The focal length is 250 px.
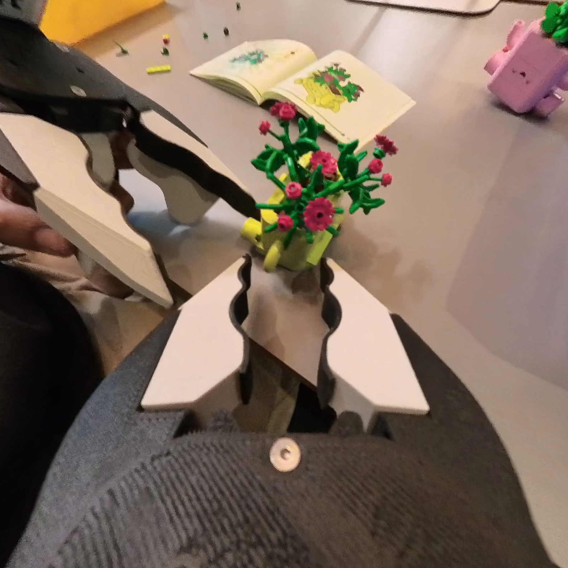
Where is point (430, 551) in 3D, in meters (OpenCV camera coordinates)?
(0.023, 0.041, 0.039)

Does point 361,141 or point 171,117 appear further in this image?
point 361,141

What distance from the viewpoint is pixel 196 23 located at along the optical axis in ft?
1.357

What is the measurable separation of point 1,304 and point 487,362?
288 millimetres

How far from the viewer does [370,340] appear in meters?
0.081

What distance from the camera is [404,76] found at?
0.922ft

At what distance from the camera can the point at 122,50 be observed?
375 mm

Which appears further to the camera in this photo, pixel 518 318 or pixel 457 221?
pixel 457 221

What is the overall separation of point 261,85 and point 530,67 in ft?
0.805

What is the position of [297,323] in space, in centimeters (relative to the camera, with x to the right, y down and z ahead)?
(0.8, 2.4, 15.8)

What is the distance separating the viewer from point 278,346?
15.2 cm

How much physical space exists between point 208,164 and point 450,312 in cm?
17.6

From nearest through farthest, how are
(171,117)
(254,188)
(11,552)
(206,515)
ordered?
(206,515), (11,552), (171,117), (254,188)

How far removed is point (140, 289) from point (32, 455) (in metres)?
0.108

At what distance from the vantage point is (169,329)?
0.085m

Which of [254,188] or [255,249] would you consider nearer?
[255,249]

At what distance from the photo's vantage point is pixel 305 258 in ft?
0.513

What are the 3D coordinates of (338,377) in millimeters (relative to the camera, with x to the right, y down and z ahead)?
(15, 26, 70)

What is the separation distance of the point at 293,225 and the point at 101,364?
0.174 m

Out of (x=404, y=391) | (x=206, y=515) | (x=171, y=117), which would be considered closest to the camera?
(x=206, y=515)

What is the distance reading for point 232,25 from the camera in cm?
39.4

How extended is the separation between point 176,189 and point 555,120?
1.099ft

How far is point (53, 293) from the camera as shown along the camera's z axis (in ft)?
0.607
